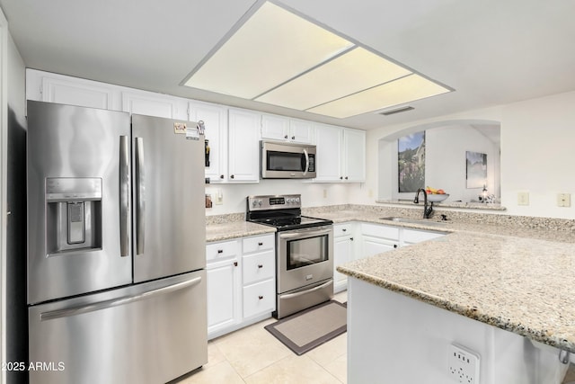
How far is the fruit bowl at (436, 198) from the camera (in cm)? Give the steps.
Edges: (427, 197), (448, 197)
Actual span ≈ 25.6 cm
Apparent span = 448 - 427 = 21 px
Focal length ≈ 270 px
Distance from the camera = focal length · actual span / apparent span = 270 · 25.6 / 21 = 329.1 cm
